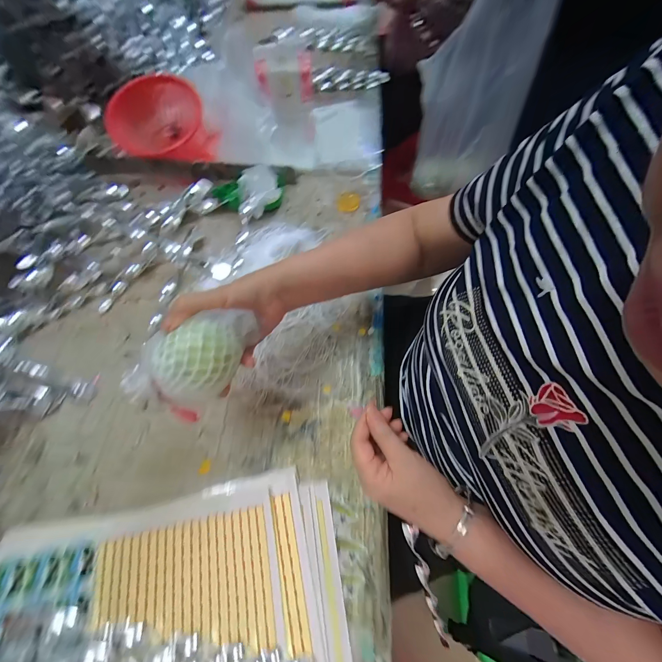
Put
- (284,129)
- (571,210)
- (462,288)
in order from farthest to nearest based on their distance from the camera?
(284,129) > (462,288) > (571,210)

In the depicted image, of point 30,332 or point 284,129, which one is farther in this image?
point 284,129

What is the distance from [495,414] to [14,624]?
0.489m

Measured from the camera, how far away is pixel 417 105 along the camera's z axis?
2.789 ft

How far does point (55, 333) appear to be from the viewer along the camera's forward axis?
17.07 inches

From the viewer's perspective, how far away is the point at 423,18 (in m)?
0.721

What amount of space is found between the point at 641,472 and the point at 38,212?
82.5 cm

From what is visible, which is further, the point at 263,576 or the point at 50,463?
the point at 50,463

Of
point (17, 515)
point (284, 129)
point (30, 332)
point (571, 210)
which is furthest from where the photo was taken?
point (284, 129)

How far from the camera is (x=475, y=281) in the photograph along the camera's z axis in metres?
0.240

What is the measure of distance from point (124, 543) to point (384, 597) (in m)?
0.279

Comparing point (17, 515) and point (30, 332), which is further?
point (30, 332)

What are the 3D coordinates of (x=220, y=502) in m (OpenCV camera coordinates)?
(-0.124, 0.192, 0.314)

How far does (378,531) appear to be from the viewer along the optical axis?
30.3 centimetres

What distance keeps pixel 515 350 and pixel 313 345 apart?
256 millimetres

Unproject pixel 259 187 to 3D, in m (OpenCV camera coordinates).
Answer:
(-0.143, -0.285, 0.554)

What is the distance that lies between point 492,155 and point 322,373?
1.877 ft

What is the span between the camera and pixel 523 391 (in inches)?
8.11

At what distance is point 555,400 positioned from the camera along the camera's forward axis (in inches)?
7.52

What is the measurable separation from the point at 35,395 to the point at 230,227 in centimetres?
38.5

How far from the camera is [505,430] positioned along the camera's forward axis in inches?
8.29

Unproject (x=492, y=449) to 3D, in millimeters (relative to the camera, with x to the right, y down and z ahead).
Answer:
(125, 92, 216)

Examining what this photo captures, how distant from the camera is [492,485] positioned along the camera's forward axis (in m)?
0.222
